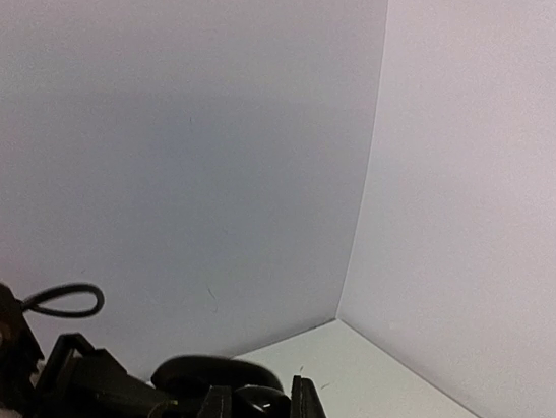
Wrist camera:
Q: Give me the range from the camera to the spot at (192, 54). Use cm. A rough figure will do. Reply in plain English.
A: Looking through the camera, the spot at (192, 54) is about 44cm away.
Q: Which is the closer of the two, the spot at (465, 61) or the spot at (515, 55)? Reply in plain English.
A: Of the spot at (465, 61) and the spot at (515, 55), the one in front from the camera's view is the spot at (515, 55).
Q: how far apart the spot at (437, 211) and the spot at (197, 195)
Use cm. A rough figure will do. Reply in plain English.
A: Between the spot at (437, 211) and the spot at (197, 195), the distance is 43cm.
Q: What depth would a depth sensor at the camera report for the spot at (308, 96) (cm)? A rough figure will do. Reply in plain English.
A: The spot at (308, 96) lies at roughly 59cm from the camera.
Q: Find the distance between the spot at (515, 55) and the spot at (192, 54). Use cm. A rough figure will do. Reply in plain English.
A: From the spot at (515, 55) to the spot at (192, 54) it is 51cm.
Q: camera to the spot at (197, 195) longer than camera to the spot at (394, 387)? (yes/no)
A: no
